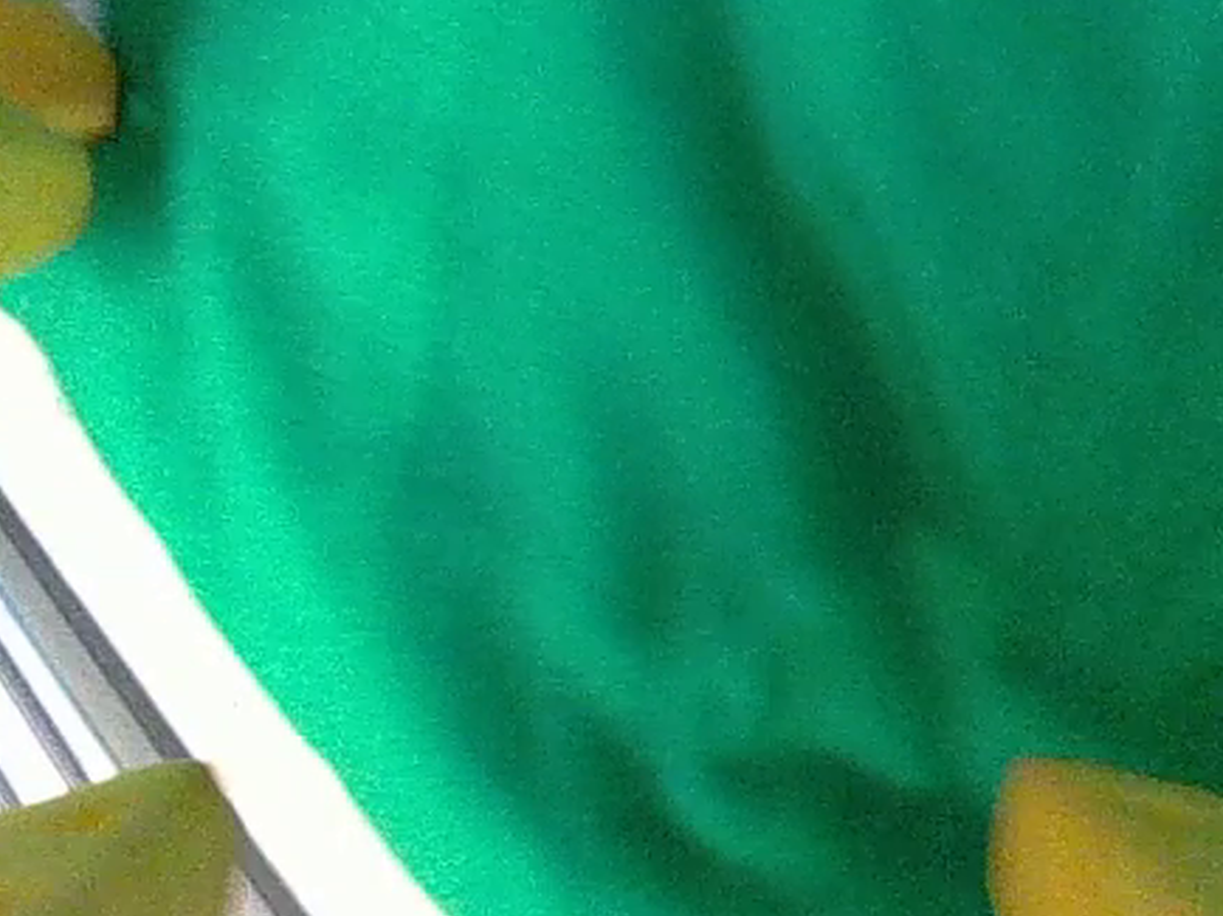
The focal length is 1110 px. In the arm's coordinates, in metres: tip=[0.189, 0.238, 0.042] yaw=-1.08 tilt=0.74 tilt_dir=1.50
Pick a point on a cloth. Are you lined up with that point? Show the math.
Cloth: pixel (779, 286)
Spot straight below the gripper: (798, 705)
Gap right in the image ≈ -0.002 m
Gap up in the image ≈ 0.045 m
Image right, in the arm's axes = (cos(yaw), sin(yaw)) = (cos(-1.08), sin(-1.08)) = (0.471, -0.882)
Image up, in the arm's axes = (-sin(yaw), cos(yaw)) = (0.882, 0.471)
Move = gap right · image right + gap up · image up = -0.002 · (0.471, -0.882) + 0.045 · (0.882, 0.471) = (0.039, 0.023) m
New position = tip + move = (0.189, 0.238) + (0.039, 0.023) = (0.228, 0.261) m
Length of the move = √(0.039² + 0.023²) = 0.045 m
Lined up (within 0.02 m)? 0.045 ≥ 0.02, so no
